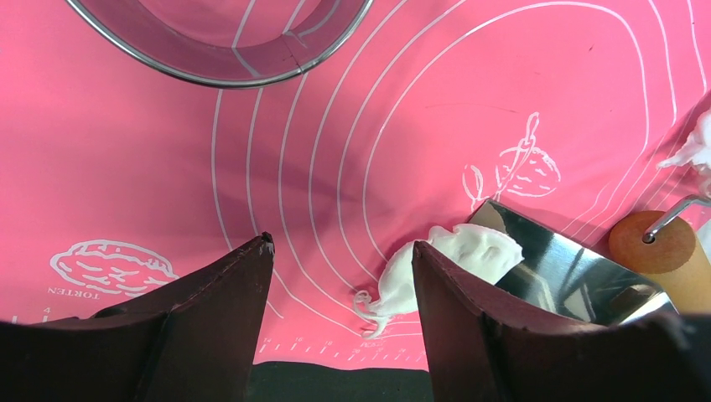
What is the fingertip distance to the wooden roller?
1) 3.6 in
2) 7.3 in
2) 7.3 in
